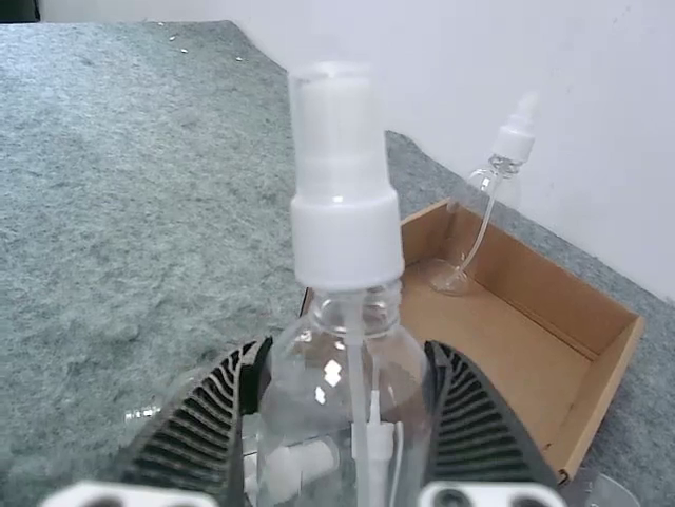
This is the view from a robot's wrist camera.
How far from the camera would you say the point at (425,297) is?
34 cm
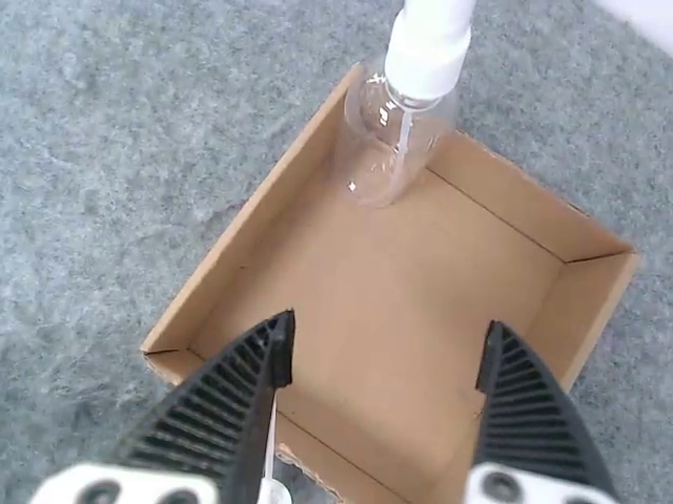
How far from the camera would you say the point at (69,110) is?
24 cm
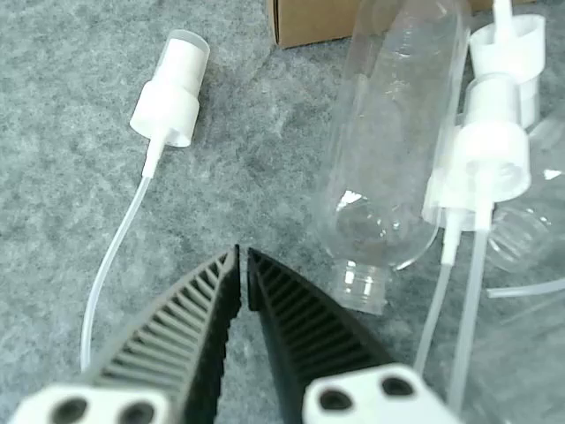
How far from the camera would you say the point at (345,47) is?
17 cm
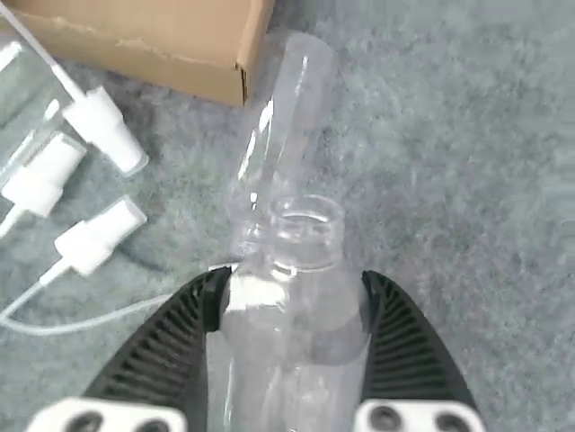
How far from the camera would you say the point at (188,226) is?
22 cm
